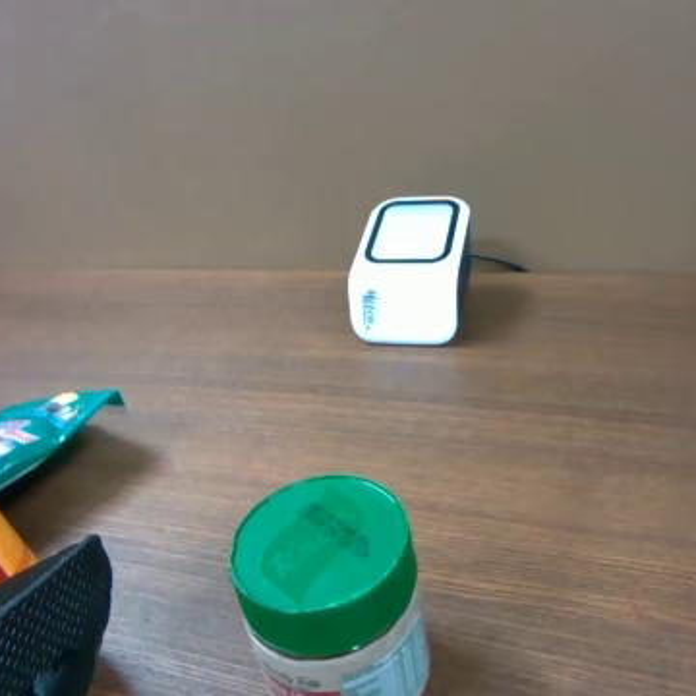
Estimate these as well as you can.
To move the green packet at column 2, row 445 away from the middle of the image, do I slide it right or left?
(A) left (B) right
(A) left
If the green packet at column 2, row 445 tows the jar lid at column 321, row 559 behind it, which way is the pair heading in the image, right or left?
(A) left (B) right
(A) left
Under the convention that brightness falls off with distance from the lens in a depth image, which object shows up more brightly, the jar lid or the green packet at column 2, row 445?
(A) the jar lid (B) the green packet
(A) the jar lid
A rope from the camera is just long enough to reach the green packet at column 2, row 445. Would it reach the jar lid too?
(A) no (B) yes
(B) yes
